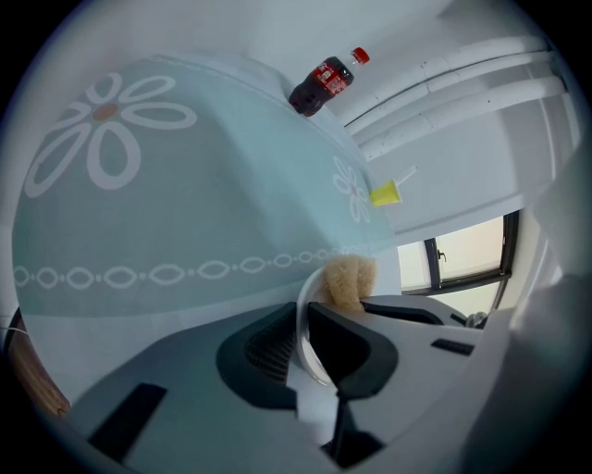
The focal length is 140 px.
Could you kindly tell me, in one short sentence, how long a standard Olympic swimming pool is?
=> A standard Olympic swimming pool is 50 metres long.
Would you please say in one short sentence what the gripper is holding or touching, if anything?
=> The gripper's jaws are at the rim of a white, plate-like object.
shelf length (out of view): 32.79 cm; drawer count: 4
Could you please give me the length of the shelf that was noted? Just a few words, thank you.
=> 32.79 cm
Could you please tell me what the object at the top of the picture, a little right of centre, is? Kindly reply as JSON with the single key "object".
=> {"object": "bottle of dark soda with a red cap"}
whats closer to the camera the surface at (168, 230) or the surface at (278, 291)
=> the surface at (168, 230)
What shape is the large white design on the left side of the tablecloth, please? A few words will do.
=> A flower with rounded petals
